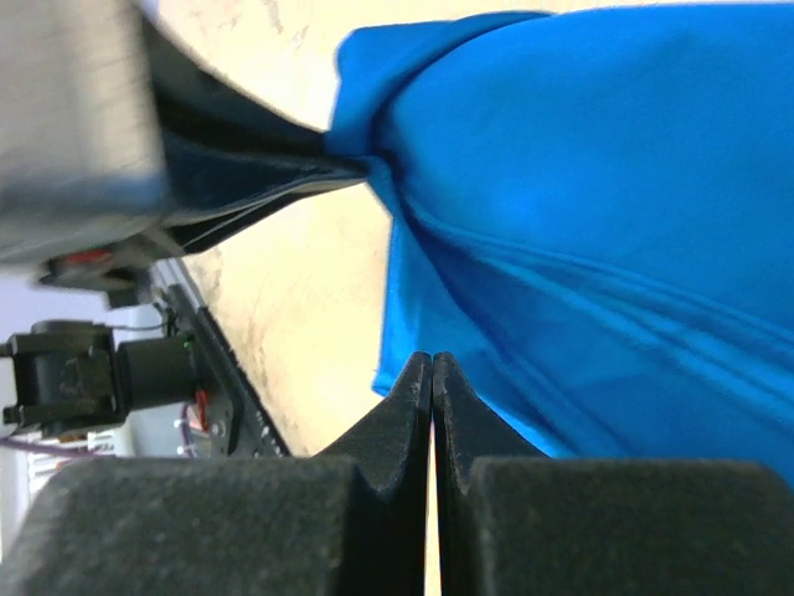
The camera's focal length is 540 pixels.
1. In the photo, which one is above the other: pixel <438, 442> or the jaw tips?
the jaw tips
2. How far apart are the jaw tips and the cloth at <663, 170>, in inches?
3.0 inches
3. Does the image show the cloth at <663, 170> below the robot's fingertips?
no
